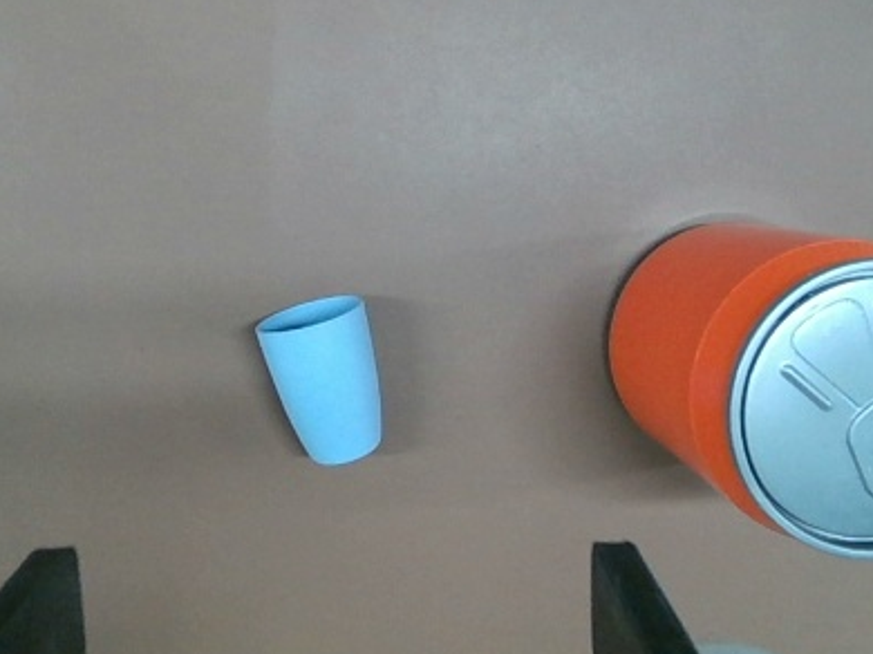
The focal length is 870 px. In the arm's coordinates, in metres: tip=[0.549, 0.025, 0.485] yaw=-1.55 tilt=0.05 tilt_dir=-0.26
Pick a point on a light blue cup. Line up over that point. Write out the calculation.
Light blue cup: at (316, 346)
Where the gripper would land: (365, 279)
Offset right in the image ≈ -0.033 m
Offset up in the image ≈ -0.038 m
Image right, in the arm's axes = (cos(yaw), sin(yaw)) = (cos(-1.55), sin(-1.55)) = (0.021, -1.000)
Image up, in the arm's axes = (-sin(yaw), cos(yaw)) = (1.000, 0.021)
Move = offset right * image right + offset up * image up = -0.033 * (0.021, -1.000) + (-0.038) * (1.000, 0.021) = (-0.039, 0.032) m
New position = tip + move = (0.549, 0.025) + (-0.039, 0.032) = (0.510, 0.057) m
Length of the move = sqrt((-0.039)^2 + 0.032^2) = 0.050 m
Already lined up (within 0.02 m)? 0.050 >= 0.02, so no
